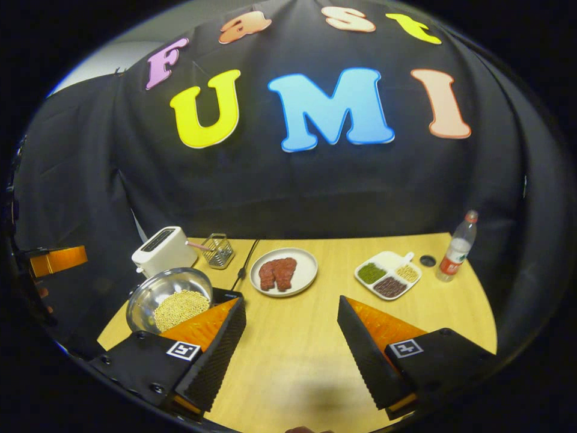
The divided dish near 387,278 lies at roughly 43.0 centimeters from the camera.
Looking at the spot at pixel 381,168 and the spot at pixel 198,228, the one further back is the spot at pixel 198,228.
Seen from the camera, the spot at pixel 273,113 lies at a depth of 53.4 centimeters.
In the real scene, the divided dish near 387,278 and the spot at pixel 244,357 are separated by 40.8 centimeters, point to point.
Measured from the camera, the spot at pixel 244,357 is 30.1 centimeters away.
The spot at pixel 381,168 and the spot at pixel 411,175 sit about 11.2 centimeters from each other.
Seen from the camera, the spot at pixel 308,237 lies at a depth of 72.8 centimeters.
